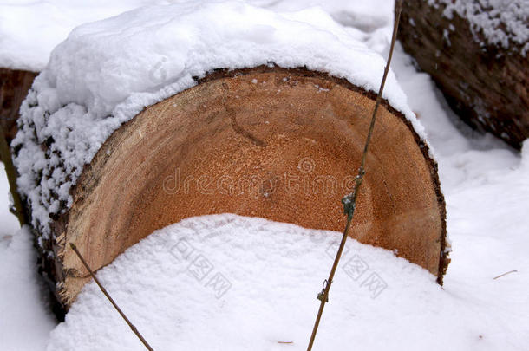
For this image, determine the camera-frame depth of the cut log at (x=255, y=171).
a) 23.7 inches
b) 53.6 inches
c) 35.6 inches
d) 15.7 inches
c
